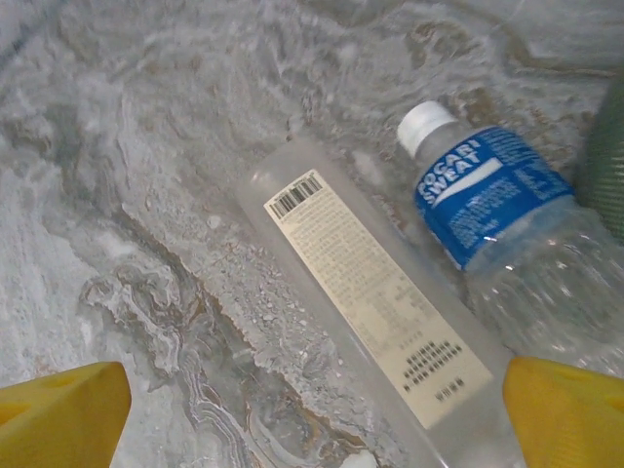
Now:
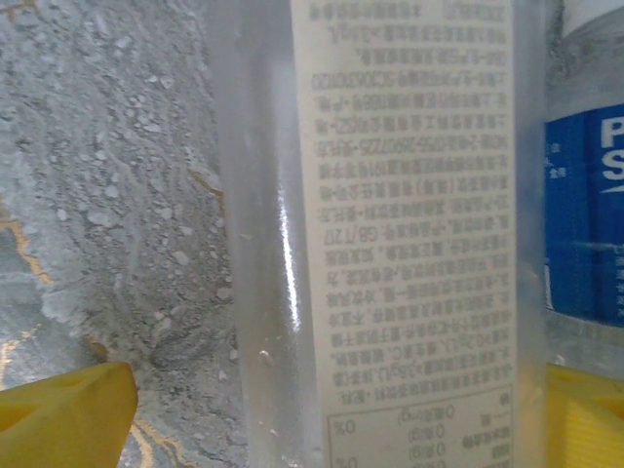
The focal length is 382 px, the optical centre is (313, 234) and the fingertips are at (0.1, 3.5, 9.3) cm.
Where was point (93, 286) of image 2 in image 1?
[271, 347]
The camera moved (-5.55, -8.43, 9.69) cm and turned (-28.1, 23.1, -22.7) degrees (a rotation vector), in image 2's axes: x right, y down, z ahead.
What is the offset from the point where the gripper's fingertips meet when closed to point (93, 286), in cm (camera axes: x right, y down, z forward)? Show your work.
In image 1: (271, 347)
Lens distortion: small
Without the rotation = (271, 347) rotated by (28.1, -23.1, 22.7) degrees = (92, 97)
Disparity in y = 97 - 286 = -189 px
Pixels from centre = 97 - 234 = -137 px
Depth = (focal length * move down - pixels from centre * move ahead) / disparity = (382 * (-8.43) - (-137) * 9.69) / (-189) = (-3220.26 - (-1327.53)) / (-189) = -1892.73 / (-189) = 10.0 cm
Right of the camera = (x - centre x) * depth / focal length = (93 - 313) * 10.0 / 382 = -5.8 cm
Down from the camera = (y - centre y) * depth / focal length = (286 - 234) * 10.0 / 382 = 1.4 cm
From the fingertips = (right, down, depth) - fingertips = (-5.8, 1.4, 10.0) - (0.1, 3.5, 9.3) = (-5.9, -2.1, 0.7) cm
Would the fingertips close on that exact spot? no
